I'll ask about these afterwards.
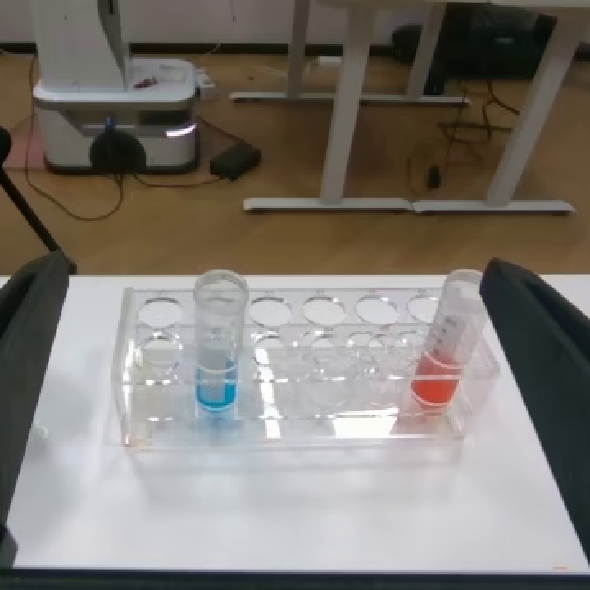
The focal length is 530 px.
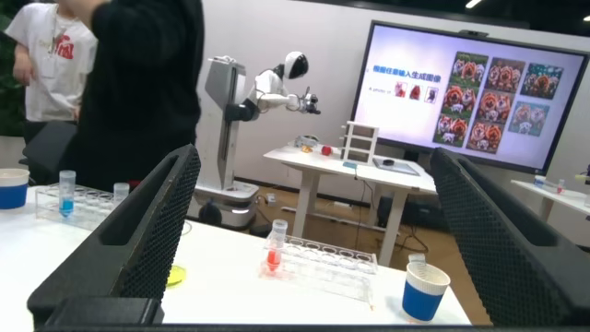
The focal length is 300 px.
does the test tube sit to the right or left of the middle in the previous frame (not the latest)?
right
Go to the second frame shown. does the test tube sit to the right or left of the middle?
left
